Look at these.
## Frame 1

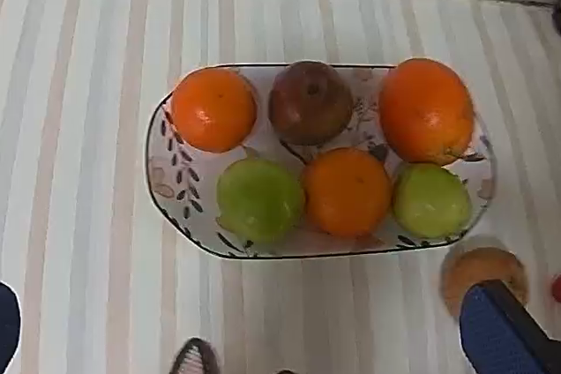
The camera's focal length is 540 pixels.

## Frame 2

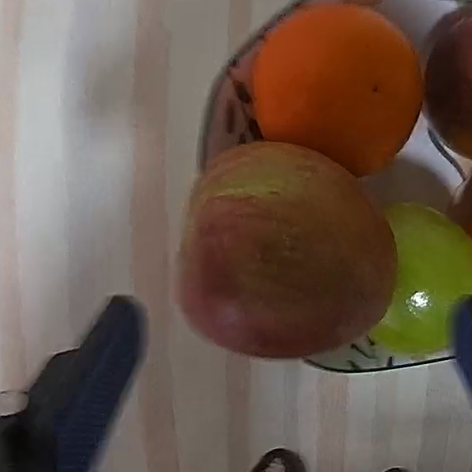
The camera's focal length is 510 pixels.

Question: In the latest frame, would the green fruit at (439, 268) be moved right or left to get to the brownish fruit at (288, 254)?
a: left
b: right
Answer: a: left

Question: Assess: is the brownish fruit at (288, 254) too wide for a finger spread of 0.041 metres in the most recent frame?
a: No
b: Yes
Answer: b: Yes

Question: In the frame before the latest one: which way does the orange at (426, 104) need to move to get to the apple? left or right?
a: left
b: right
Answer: a: left

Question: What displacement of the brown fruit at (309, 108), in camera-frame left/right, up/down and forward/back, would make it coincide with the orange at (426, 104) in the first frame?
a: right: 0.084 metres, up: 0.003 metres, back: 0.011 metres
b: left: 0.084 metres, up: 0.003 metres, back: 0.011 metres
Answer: a: right: 0.084 metres, up: 0.003 metres, back: 0.011 metres

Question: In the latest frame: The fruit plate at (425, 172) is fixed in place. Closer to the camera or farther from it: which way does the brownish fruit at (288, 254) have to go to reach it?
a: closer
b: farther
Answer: b: farther

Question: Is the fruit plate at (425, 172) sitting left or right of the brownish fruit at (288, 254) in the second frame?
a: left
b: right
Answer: b: right

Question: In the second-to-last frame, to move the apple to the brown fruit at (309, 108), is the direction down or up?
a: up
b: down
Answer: a: up

